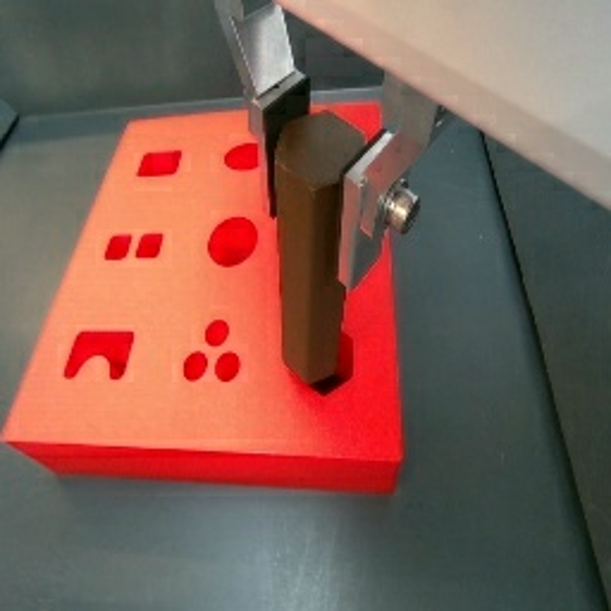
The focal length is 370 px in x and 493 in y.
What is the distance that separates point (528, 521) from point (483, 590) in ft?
0.135

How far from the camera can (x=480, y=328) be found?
26.8 cm

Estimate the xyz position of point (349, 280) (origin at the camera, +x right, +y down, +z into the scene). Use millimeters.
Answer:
(18, -7, 132)

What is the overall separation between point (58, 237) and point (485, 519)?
0.396 metres

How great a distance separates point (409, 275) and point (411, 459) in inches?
4.34

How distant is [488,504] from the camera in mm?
217

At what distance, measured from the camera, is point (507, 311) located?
27.1 cm

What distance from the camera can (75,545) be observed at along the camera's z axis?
0.231m

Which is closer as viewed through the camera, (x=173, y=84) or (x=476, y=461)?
(x=476, y=461)

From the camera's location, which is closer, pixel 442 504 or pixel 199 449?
pixel 199 449

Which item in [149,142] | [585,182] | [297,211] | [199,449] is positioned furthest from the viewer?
[149,142]

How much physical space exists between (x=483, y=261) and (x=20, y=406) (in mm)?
330

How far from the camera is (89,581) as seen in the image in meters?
0.222

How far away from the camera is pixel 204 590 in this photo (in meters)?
0.213

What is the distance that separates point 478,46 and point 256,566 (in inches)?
8.62

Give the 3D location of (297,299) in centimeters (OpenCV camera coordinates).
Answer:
(-0.1, -0.2, 15.9)

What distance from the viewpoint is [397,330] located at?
27.4 centimetres

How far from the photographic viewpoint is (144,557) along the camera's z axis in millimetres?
224

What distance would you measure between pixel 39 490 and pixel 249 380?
0.163m

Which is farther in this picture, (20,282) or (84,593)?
(20,282)

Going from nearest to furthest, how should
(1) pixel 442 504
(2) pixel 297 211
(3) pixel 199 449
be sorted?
(2) pixel 297 211 < (3) pixel 199 449 < (1) pixel 442 504

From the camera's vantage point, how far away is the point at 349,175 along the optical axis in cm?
11.2

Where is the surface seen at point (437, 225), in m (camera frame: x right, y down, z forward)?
(0.118, -0.051, 0.314)
